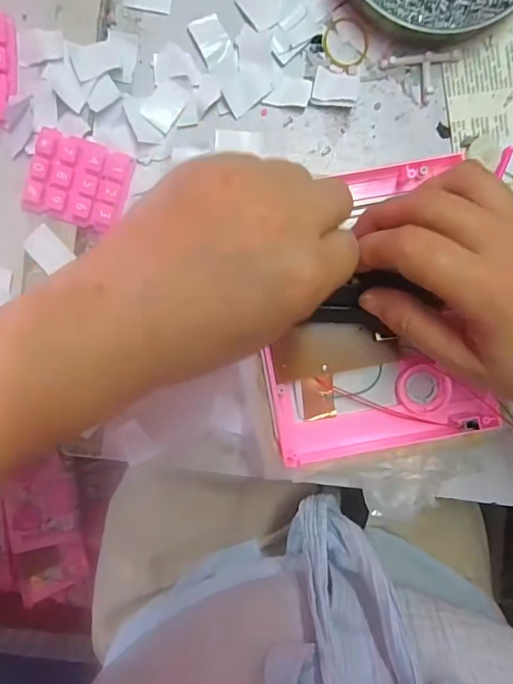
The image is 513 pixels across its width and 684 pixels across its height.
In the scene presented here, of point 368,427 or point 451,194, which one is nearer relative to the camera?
point 451,194

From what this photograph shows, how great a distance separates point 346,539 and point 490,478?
11.8cm

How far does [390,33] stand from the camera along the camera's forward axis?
304 mm

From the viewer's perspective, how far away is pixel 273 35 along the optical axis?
29.7 centimetres

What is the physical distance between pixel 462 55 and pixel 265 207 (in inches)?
9.55

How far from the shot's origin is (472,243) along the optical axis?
198 millimetres

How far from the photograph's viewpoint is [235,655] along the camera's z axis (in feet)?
0.73

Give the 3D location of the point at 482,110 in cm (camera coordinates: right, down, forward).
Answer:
(14.8, -15.2, 30.8)

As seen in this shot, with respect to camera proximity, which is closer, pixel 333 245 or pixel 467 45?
pixel 333 245

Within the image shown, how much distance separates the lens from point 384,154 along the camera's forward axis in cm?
30.7

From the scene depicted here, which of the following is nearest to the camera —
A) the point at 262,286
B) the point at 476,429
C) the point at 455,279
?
the point at 262,286

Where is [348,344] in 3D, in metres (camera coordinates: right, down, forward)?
(0.054, 0.001, 0.277)

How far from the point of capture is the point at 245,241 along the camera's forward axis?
0.16 m

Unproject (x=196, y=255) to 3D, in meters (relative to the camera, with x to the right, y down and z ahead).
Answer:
(-0.021, -0.030, 0.162)

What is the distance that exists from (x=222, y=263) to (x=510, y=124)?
0.855ft

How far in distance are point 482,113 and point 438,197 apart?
145 millimetres

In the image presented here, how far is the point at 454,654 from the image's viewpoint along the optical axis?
0.23m

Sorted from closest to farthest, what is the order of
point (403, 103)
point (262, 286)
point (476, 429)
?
point (262, 286), point (476, 429), point (403, 103)

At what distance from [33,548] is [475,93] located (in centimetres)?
98.7

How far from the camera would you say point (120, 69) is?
293 millimetres

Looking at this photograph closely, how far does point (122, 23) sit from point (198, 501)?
337 millimetres

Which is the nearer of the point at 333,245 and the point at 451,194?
the point at 333,245

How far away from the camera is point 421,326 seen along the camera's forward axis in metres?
0.22
